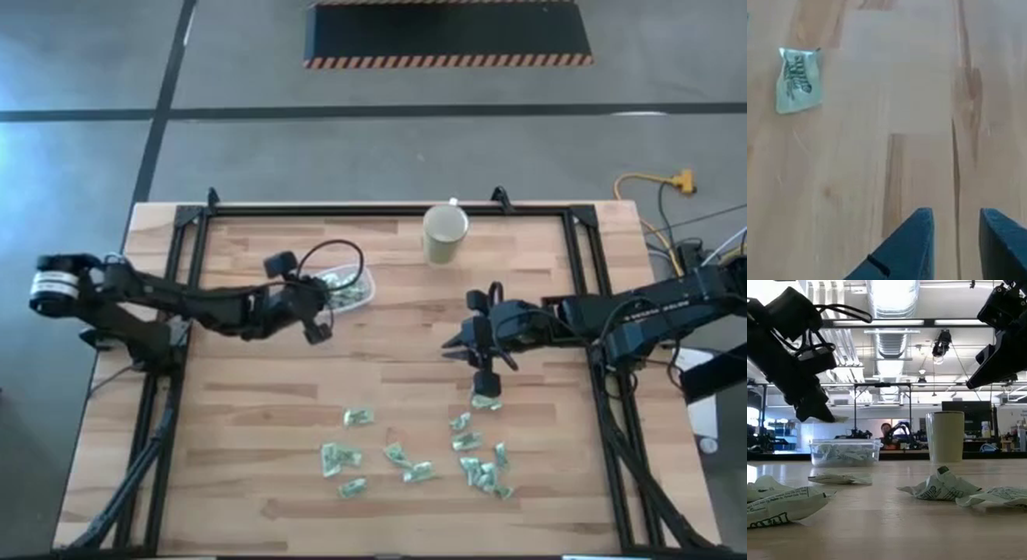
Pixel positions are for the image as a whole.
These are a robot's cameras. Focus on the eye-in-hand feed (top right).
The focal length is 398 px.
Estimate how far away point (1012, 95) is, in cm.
29.2
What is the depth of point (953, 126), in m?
0.275
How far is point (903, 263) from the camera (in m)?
0.072
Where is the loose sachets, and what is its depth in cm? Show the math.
Position in the image: (795, 77)
Opposite edges: (778, 80), (820, 80)
Apparent span = 820 − 778 = 42 px
True span ≈ 3.0 cm
Depth = focal length × true span / apparent span = 398 × 3.0 / 42 = 28.4 cm
